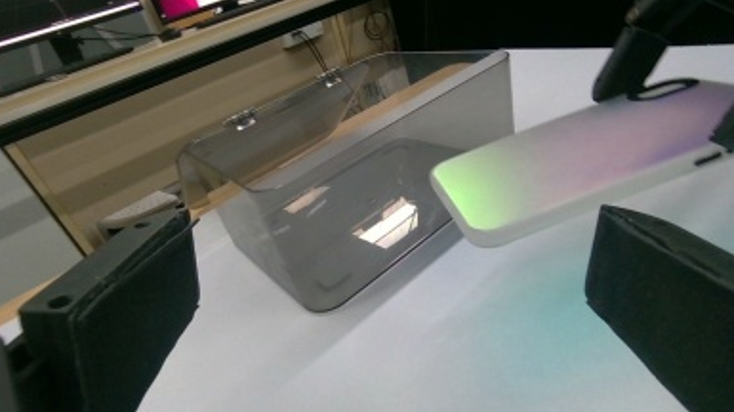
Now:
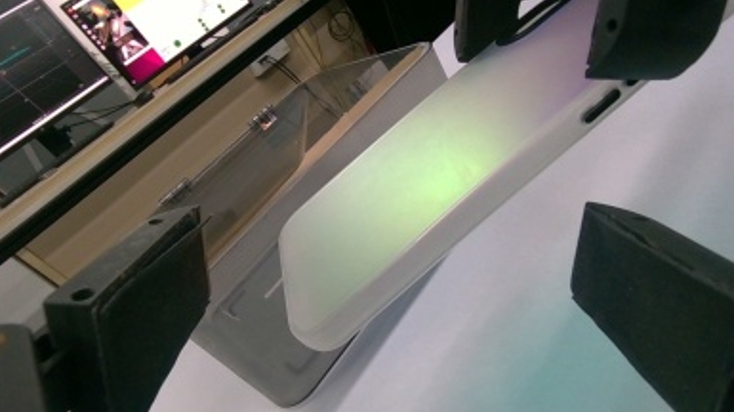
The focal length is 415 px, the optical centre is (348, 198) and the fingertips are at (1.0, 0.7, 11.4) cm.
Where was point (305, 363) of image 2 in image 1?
[335, 284]
